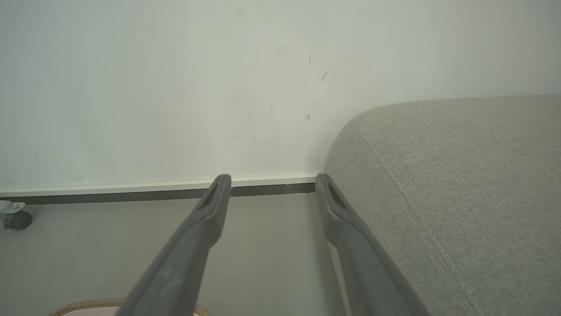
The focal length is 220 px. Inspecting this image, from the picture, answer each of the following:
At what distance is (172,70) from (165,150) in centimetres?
20.4

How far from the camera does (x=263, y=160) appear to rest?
558mm

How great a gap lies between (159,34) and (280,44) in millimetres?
225

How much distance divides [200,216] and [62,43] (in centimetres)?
57.1

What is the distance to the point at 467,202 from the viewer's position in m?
0.174

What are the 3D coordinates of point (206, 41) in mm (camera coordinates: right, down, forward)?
(-139, -248, 392)

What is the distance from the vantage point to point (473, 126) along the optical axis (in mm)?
242

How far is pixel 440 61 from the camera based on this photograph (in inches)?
16.21

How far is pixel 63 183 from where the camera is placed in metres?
0.605

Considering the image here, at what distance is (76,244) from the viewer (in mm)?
543

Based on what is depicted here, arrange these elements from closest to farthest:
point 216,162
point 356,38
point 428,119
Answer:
point 428,119 → point 356,38 → point 216,162

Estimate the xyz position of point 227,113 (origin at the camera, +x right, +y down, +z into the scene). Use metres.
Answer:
(-0.120, -0.136, 0.479)

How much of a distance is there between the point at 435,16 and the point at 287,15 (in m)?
0.269

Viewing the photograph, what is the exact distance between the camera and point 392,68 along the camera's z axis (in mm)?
422

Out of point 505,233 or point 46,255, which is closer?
point 505,233

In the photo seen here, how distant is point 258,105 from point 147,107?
25.0 cm

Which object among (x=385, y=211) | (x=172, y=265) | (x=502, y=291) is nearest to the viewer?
(x=172, y=265)

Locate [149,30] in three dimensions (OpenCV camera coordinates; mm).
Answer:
(-243, -264, 379)

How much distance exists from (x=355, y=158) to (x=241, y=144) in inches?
12.39

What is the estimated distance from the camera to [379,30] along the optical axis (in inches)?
15.06

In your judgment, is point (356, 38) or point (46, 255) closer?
point (356, 38)

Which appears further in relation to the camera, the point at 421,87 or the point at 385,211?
the point at 421,87

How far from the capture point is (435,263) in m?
0.162
